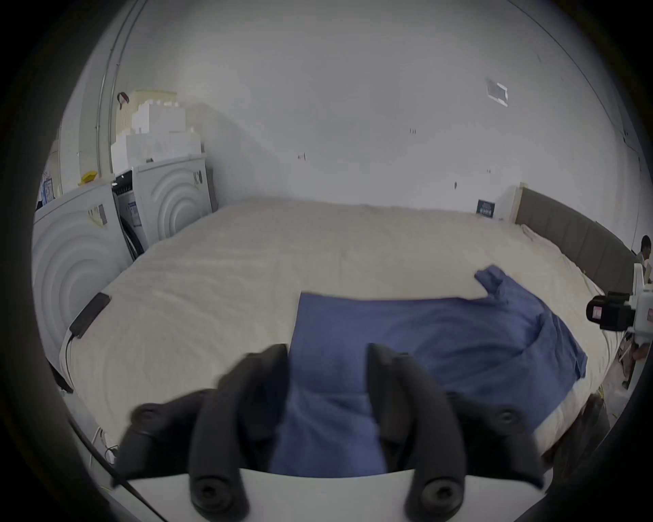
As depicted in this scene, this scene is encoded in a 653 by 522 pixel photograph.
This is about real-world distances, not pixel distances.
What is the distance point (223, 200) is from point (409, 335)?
53.14 inches

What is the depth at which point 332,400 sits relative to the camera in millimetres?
203

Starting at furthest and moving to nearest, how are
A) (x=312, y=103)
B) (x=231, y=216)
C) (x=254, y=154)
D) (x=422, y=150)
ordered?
(x=254, y=154) > (x=422, y=150) > (x=312, y=103) > (x=231, y=216)

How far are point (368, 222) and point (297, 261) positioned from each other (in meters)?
0.395

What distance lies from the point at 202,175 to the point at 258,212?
516 millimetres

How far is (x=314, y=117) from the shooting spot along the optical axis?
90.0cm

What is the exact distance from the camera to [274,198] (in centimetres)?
109.6

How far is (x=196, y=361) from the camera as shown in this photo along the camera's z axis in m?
0.227

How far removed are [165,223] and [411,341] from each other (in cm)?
102.8

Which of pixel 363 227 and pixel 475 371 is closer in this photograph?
pixel 475 371

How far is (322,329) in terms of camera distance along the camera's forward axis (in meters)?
0.304

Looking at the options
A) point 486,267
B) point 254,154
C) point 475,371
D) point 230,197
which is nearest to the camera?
point 475,371

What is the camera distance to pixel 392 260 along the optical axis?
19.33 inches

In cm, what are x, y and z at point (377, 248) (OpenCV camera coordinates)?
(14.6, -3.8, 54.7)

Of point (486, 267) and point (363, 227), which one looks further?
point (363, 227)

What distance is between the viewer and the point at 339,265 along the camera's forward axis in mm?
466

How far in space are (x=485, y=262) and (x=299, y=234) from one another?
24.62 inches

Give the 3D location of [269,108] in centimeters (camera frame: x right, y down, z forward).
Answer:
(-33.6, -90.5, 87.3)

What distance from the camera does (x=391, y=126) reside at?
2.921 feet

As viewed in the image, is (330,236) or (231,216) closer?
(330,236)

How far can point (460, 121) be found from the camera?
2.613 ft

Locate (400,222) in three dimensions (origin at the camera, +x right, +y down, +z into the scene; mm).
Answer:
(315, -171, 780)

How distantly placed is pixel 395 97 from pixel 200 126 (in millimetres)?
1254
